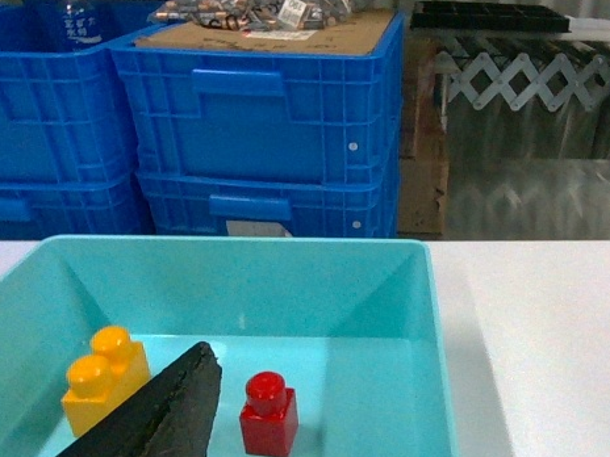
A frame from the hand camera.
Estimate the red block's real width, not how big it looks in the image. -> 38 mm
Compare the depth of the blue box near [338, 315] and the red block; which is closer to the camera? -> the red block
